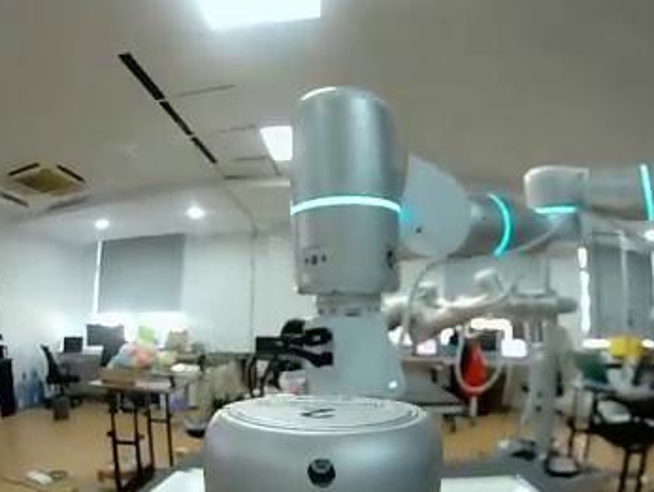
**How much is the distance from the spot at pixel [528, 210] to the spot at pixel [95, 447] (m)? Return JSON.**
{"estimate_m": 3.60}

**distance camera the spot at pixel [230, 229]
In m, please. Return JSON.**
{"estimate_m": 5.30}

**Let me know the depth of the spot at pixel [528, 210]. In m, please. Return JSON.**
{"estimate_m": 0.60}

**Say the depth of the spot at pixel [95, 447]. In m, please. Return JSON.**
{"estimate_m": 2.71}

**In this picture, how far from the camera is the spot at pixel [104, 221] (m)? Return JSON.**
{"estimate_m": 4.64}

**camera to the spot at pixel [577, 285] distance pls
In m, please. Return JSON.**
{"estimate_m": 4.72}

